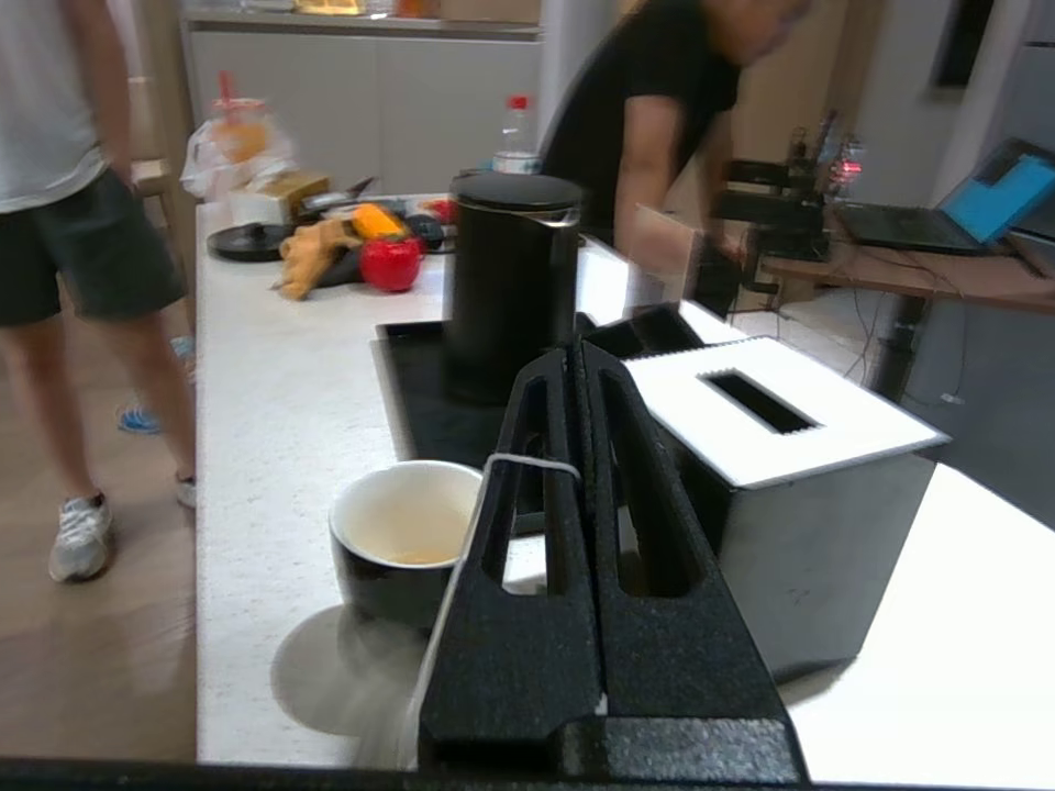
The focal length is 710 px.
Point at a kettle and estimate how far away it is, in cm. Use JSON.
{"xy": [518, 210], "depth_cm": 57.1}
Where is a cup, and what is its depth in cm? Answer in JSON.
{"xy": [406, 509], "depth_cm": 40.8}
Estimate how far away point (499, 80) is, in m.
2.290
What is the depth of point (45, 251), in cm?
131.6
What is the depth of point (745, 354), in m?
0.420
